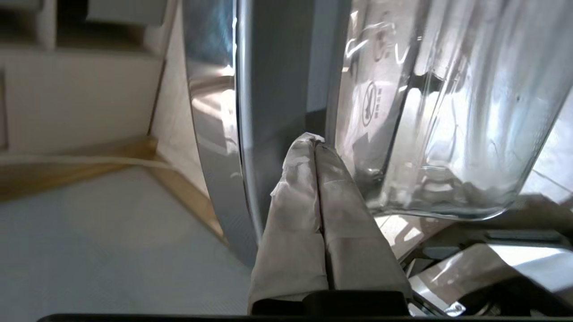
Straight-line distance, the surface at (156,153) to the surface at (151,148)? 4.1 cm
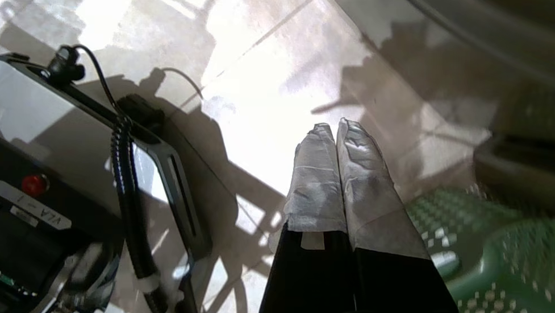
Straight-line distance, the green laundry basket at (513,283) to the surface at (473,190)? 17.0 cm
